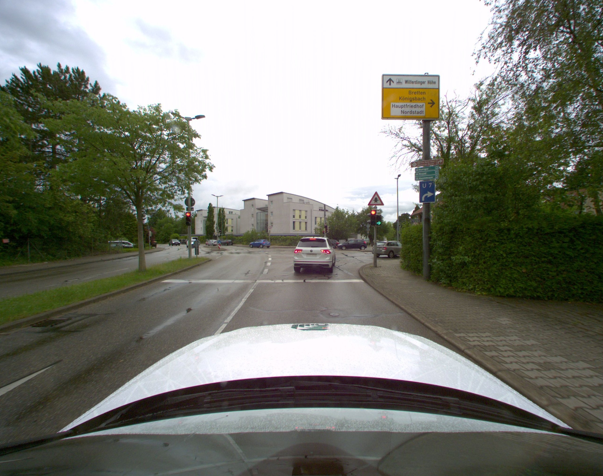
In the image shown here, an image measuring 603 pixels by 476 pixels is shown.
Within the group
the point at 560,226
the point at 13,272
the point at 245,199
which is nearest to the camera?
the point at 560,226

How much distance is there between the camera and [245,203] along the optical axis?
2696 inches

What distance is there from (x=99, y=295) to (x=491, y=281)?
9.75 meters

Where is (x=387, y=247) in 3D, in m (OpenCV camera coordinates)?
(7.33, 0.83, 19.19)

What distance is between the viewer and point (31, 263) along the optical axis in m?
15.0

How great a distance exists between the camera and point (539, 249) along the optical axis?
501 centimetres

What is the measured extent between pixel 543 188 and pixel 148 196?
1312 cm

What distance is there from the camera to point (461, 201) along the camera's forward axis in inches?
234

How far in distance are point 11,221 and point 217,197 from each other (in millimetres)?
25421

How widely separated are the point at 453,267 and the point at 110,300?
9299mm

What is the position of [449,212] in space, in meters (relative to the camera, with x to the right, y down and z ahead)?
(4.76, -0.80, 7.22)

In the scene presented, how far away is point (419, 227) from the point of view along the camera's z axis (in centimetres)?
879

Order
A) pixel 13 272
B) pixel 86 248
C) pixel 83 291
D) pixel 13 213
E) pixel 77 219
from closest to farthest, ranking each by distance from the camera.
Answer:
pixel 83 291 → pixel 13 272 → pixel 13 213 → pixel 77 219 → pixel 86 248

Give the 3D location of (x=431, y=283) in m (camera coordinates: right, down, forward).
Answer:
(4.21, 1.45, 7.28)

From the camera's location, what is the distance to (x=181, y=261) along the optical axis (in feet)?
41.6

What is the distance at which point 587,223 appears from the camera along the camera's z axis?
4.71 metres

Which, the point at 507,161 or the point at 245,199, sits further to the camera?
the point at 245,199

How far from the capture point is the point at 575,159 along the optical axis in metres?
4.70

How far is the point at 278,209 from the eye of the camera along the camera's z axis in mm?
56831

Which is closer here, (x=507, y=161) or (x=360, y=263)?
(x=507, y=161)

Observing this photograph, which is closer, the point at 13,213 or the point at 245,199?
the point at 13,213

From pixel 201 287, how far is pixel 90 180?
521cm

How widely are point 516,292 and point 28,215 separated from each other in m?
24.4
